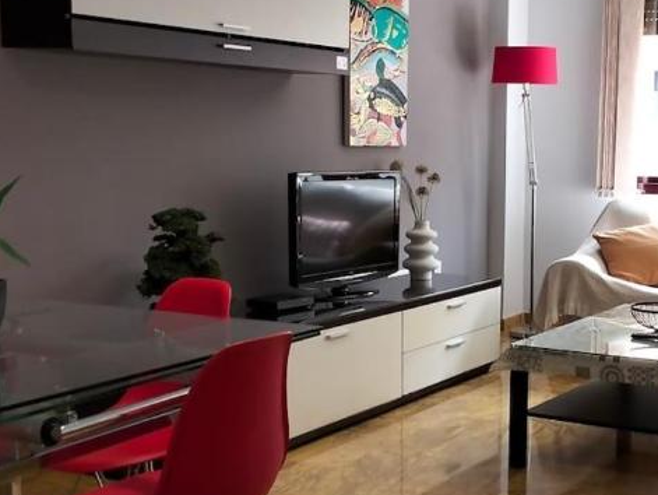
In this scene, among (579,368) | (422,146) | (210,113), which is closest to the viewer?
(579,368)

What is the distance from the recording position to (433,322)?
18.5 ft

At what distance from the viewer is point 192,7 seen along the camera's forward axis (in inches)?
175

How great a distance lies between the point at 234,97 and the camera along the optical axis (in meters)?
5.24

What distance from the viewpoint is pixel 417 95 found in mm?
6504

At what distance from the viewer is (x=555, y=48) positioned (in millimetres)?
7006

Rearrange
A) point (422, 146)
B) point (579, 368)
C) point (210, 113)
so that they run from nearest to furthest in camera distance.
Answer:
point (579, 368) < point (210, 113) < point (422, 146)

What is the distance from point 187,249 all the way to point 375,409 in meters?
1.32

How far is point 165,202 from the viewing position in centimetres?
490

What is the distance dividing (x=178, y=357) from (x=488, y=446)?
245 centimetres

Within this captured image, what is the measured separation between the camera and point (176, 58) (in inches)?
175

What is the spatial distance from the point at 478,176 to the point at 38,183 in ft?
11.3

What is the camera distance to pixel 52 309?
3.27 meters

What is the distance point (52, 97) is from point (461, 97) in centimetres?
312

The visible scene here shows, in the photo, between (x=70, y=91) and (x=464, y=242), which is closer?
(x=70, y=91)

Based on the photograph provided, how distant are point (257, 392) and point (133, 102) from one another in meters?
2.46

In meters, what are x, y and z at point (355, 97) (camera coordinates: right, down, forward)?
(0.14, -0.74, 5.97)

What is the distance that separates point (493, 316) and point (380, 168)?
0.98 m

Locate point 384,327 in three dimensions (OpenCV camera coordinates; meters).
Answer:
(0.25, 0.35, 5.27)

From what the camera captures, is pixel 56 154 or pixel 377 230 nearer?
pixel 56 154

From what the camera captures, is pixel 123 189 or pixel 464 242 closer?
pixel 123 189

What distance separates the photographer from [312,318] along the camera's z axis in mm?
4980

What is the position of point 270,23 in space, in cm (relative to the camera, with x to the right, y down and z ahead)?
(-22, -88, 481)
